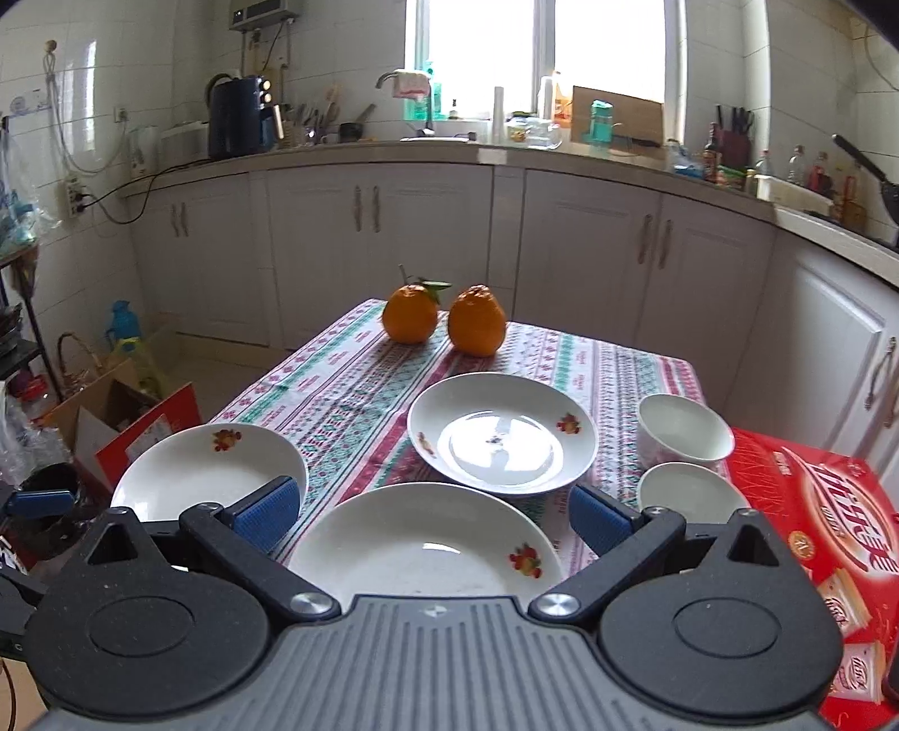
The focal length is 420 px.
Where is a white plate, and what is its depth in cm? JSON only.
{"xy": [500, 435], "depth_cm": 41.9}
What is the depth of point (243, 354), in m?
1.590
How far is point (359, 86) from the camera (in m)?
1.366
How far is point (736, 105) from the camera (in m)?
0.993
